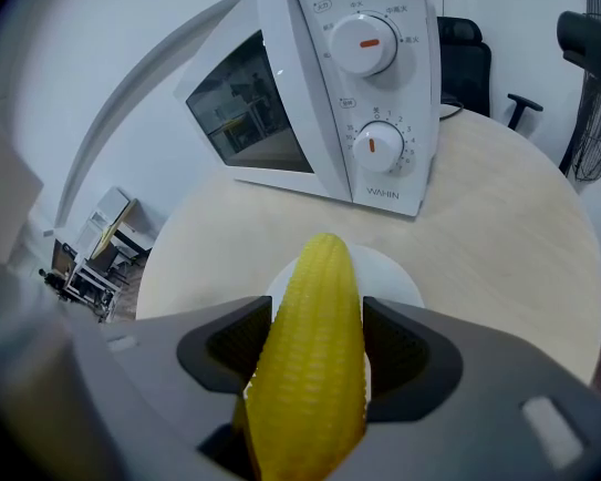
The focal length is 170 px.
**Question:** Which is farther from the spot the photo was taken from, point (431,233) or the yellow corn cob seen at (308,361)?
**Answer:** point (431,233)

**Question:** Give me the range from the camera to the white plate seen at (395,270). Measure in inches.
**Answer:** 5.8 inches

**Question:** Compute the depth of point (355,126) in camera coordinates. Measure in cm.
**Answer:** 11.4 centimeters

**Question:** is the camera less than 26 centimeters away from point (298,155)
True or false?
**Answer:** true

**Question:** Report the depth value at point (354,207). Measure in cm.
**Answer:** 22.2 centimeters

